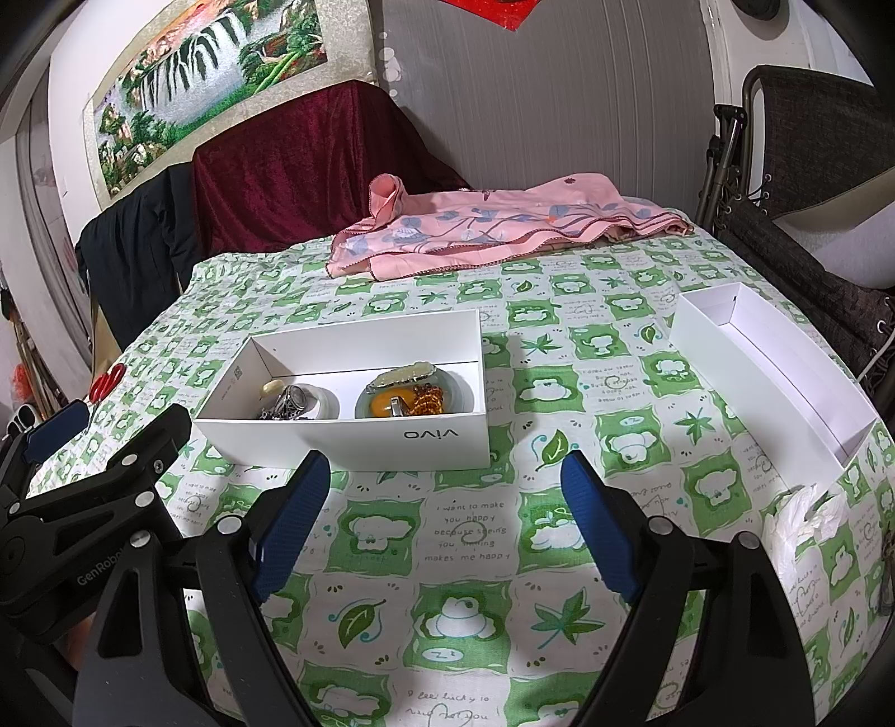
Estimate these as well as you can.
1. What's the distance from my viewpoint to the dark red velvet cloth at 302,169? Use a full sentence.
The scene depth at the dark red velvet cloth at 302,169 is 500 millimetres.
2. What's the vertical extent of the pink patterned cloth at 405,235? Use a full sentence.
As it sits, the pink patterned cloth at 405,235 is 61 millimetres tall.
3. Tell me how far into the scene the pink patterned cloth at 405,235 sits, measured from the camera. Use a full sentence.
From the viewpoint of this photo, the pink patterned cloth at 405,235 is 453 millimetres away.
